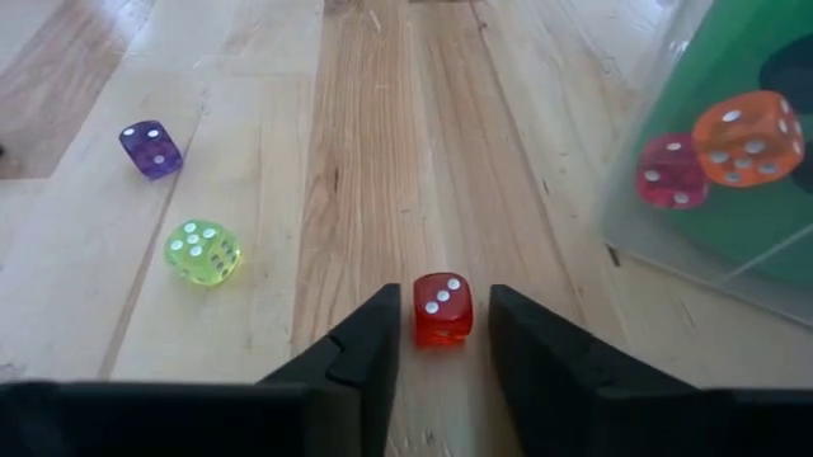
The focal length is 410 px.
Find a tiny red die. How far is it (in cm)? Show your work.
Location: (443, 309)
Edge pixels: (439, 273), (445, 346)
Size in pixels = sqrt((445 - 439)^2 + (346 - 273)^2) = 73 px
True size: about 1.8 cm
Distance from the camera = focal length * true size / size in pixels = 410 * 1.8 / 73 = 10.1 cm
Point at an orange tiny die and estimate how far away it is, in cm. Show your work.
Location: (743, 137)
Edge pixels: (733, 97), (761, 182)
Size in pixels = sqrt((761 - 733)^2 + (182 - 97)^2) = 89 px
True size: about 1.9 cm
Distance from the camera = focal length * true size / size in pixels = 410 * 1.9 / 89 = 8.8 cm
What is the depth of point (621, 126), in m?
0.156
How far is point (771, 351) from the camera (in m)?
0.106
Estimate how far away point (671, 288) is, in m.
0.116
